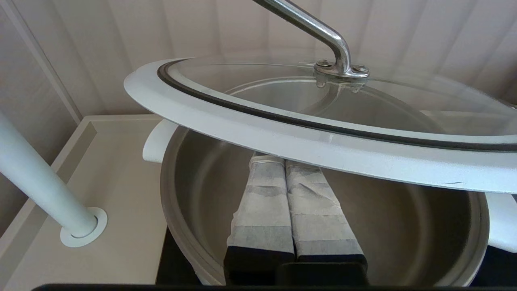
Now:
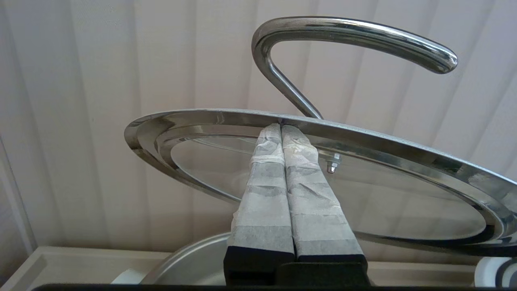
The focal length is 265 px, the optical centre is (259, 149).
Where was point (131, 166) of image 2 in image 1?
[150, 19]
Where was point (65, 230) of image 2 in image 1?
[103, 100]
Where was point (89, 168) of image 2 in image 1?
[107, 25]
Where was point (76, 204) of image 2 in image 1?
[105, 71]
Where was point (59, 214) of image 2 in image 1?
[92, 82]
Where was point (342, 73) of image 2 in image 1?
out of view
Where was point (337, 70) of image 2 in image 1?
out of view
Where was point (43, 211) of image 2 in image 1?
[77, 81]
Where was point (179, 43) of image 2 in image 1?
out of view
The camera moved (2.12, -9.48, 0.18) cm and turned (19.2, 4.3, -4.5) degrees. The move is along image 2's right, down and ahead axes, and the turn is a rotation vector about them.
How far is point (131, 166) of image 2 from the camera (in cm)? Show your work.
Same point in image 1: (150, 19)
Lens distortion: small
Corrected for the turn = (150, 19) rotated by (-19.2, -4.3, 4.5) degrees = (145, 106)
Disparity in y = 106 - 166 = -60 px
Pixels from centre = 106 - 149 = -43 px
Depth = (focal length × move down - pixels from centre × move ahead) / disparity = (265 × (-9.48) - (-43) × 0.18) / (-60) = (-2512.2 - (-7.74)) / (-60) = -2504.46 / (-60) = 41.7 cm
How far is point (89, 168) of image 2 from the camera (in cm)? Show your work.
Same point in image 1: (107, 25)
Lens distortion: small
Corrected for the turn = (107, 25) rotated by (-19.2, -4.3, 4.5) degrees = (103, 107)
Disparity in y = 107 - 168 = -61 px
Pixels from centre = 107 - 149 = -42 px
Depth = (focal length × move down - pixels from centre × move ahead) / disparity = (265 × (-9.48) - (-42) × 0.18) / (-61) = (-2512.2 - (-7.56)) / (-61) = -2504.64 / (-61) = 41.1 cm
